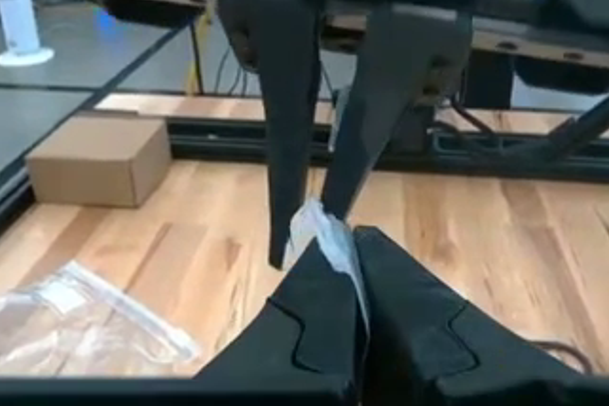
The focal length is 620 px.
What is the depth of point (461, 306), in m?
0.07
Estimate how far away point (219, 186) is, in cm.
63.2
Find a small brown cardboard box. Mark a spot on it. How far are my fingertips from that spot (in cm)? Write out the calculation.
Where the fingertips would meet: at (352, 257), depth ≈ 11.0 cm
Small brown cardboard box: at (97, 164), depth ≈ 58.1 cm
Ahead = object depth - fingertip depth = 58.1 - 11.0 = 47.1 cm
Right of the fingertips ≈ -19.7 cm
Down from the fingertips ≈ -0.6 cm
Straight-line distance = √(ahead² + right² + down²) = √(47.1² + (-19.7)² + (-0.6)²) = 51.1 cm
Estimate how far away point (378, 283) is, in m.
0.08
